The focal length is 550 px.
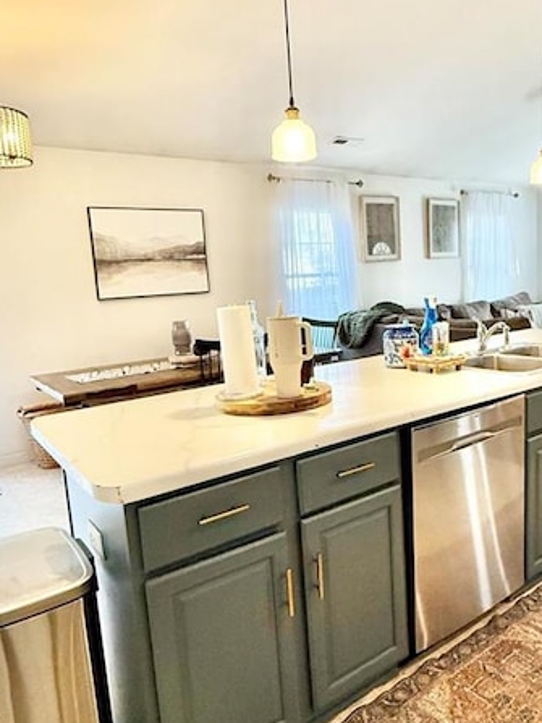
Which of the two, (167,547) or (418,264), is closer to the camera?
(167,547)

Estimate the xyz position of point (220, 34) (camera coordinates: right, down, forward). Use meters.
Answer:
(-0.28, -1.98, 3.39)

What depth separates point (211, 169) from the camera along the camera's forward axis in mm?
5239

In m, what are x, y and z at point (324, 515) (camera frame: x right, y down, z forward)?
(0.16, 0.42, 1.50)

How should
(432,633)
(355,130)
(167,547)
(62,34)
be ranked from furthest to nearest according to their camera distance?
1. (355,130)
2. (62,34)
3. (432,633)
4. (167,547)

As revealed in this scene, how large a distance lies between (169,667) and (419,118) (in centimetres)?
506

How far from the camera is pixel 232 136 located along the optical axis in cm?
478

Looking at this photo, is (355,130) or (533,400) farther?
(355,130)

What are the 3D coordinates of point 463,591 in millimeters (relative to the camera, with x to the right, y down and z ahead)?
(691, 815, 1893)

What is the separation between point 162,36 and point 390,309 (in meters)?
3.30

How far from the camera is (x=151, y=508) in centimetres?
125

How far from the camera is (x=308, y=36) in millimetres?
3513

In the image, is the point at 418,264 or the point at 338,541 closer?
the point at 338,541

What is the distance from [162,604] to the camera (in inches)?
50.5

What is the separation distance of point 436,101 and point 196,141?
2.13 m

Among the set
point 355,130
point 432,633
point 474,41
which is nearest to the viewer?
point 432,633

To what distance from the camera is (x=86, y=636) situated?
4.45 ft

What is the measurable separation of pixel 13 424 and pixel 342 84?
3652 mm

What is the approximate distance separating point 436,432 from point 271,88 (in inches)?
131

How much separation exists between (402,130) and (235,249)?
1.99 metres

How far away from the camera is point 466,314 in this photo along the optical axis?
653 cm

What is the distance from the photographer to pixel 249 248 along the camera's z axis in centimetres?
552

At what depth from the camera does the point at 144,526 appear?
1.25 m
